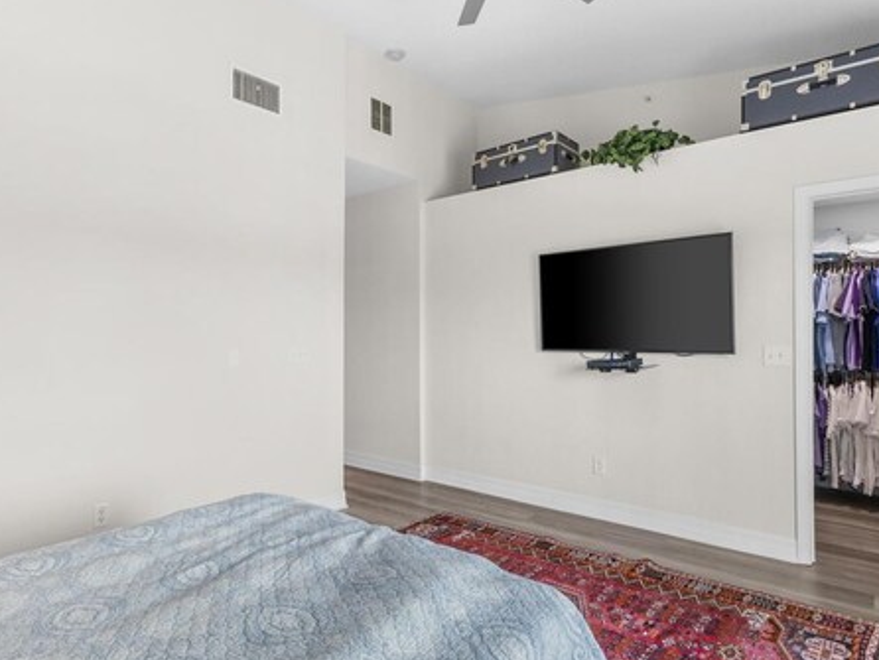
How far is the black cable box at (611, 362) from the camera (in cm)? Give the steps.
Opposite edges: (585, 362), (644, 362)
Physical span ≈ 37.0 cm
Span in the image = 644 − 585 = 59 px
Focal length ≈ 570 px
Distance = focal length × physical span ÷ span in the image = 570 × 37.0 ÷ 59 = 357.5 cm
